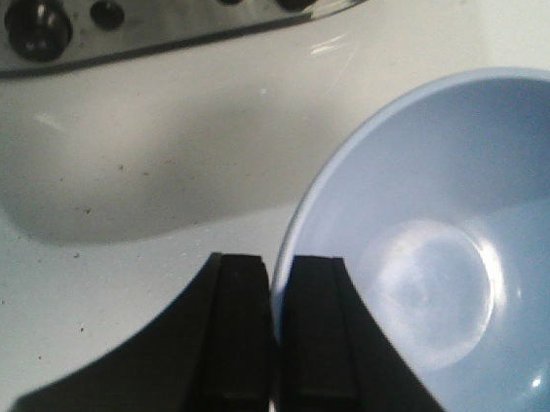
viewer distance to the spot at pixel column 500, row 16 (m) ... 0.269
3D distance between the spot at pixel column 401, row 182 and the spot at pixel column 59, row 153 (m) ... 0.183
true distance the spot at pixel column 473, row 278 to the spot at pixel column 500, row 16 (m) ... 0.173
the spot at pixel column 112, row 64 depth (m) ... 0.259
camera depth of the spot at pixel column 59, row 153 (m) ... 0.253
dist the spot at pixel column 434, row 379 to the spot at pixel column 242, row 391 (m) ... 0.121
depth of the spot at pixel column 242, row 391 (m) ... 0.076
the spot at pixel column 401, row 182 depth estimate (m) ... 0.159
